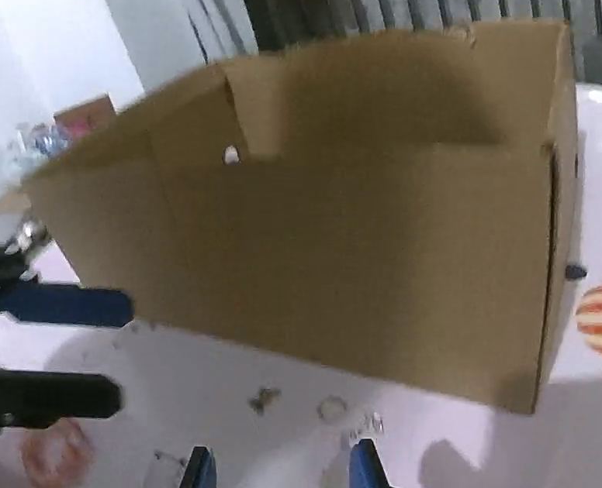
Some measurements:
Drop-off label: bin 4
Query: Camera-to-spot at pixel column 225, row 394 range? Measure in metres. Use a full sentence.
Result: The camera is separated from the spot at pixel column 225, row 394 by 0.23 m.
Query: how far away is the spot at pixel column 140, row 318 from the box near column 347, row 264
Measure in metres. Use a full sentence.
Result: The direct distance between the box near column 347, row 264 and the spot at pixel column 140, row 318 works out to 0.18 m.
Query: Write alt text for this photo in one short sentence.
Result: A robot's wrist camera views an open cardboard box above a pale surface with a few small objects on it.
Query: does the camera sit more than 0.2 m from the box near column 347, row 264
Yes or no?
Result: no
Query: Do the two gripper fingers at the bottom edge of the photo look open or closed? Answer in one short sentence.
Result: The gripper looks open, with a gap between its two fingers.
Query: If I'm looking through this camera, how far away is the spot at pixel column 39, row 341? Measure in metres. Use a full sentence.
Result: The estimated depth of the spot at pixel column 39, row 341 from the camera is 0.32 m.
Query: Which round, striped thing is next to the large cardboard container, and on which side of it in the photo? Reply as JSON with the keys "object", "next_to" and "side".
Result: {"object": "orange-and-white striped round object", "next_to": "cardboard box", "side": "right"}
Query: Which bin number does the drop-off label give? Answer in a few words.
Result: Bin 4
